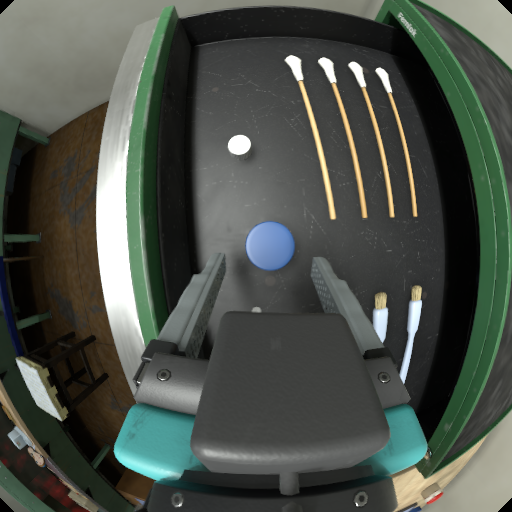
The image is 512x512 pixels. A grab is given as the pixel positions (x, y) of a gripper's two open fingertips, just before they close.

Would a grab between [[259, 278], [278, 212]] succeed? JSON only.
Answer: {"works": true}

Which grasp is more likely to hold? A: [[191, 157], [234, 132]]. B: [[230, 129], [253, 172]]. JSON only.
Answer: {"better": "B", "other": "slips"}

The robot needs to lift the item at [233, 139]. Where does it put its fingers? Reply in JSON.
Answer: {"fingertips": [[219, 155], [261, 145]]}

